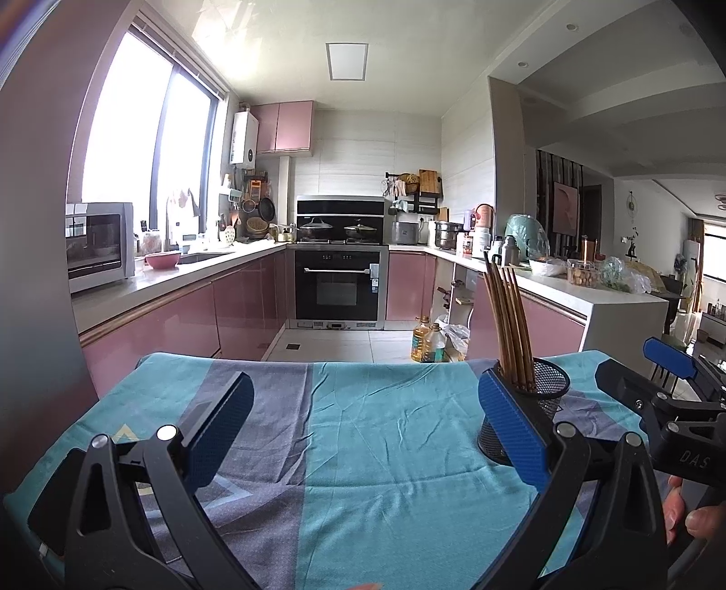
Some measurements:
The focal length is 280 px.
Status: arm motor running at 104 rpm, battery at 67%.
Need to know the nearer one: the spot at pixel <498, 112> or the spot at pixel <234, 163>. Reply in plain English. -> The spot at pixel <498, 112> is nearer.
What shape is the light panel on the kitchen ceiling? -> The ceiling light panel is rectangular.
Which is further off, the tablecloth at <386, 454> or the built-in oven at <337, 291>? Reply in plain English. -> The built-in oven lies farther out.
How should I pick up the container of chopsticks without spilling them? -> Grip it firmly around the sides and keep it upright as you lift it.
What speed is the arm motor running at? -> The arm motor is running at 104 rpm.
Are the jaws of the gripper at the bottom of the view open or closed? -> The gripper is open, with its two blue-padded jaws spread wide apart.
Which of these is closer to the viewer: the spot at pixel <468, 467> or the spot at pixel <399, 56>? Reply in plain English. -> The spot at pixel <468, 467> is nearer the lens.
